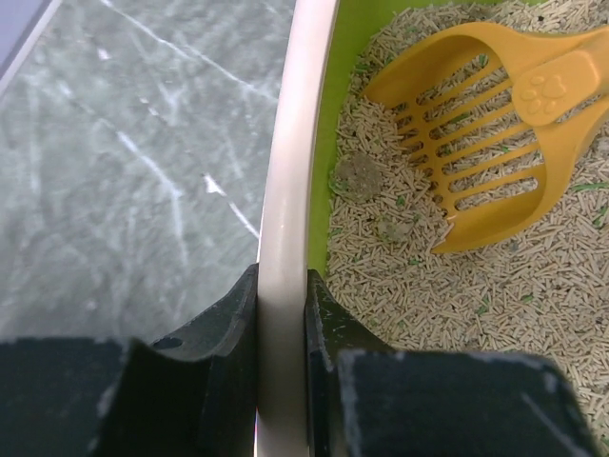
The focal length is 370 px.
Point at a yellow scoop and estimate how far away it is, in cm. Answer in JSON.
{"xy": [557, 71], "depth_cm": 12.4}
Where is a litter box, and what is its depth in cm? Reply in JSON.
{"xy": [320, 61], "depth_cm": 11.0}
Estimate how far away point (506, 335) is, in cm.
22.5
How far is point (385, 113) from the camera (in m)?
0.23
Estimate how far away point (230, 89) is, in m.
0.32
